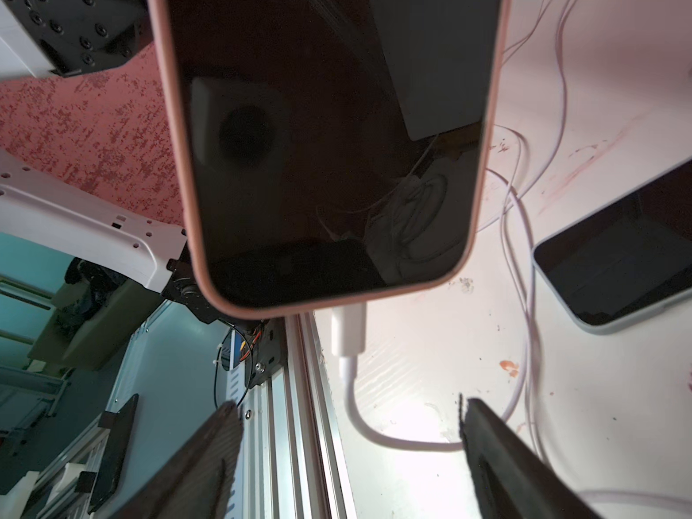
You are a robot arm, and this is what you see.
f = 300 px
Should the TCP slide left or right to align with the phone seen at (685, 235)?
Right
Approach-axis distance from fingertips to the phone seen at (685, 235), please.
~102mm
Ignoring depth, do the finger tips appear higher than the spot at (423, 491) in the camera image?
Yes
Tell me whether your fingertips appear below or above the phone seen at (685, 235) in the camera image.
Below
